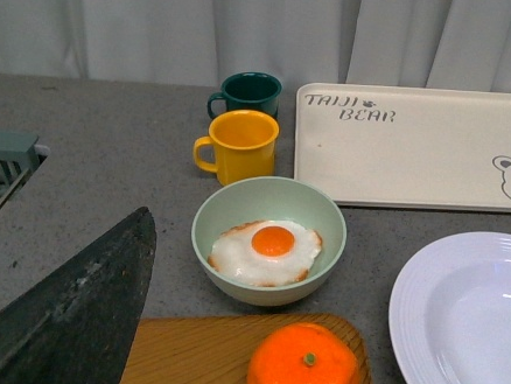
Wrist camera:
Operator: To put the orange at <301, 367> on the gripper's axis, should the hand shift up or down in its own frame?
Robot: down
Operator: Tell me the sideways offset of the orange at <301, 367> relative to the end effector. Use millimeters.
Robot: left: 11 millimeters
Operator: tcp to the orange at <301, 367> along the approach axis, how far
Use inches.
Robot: 3.9 inches
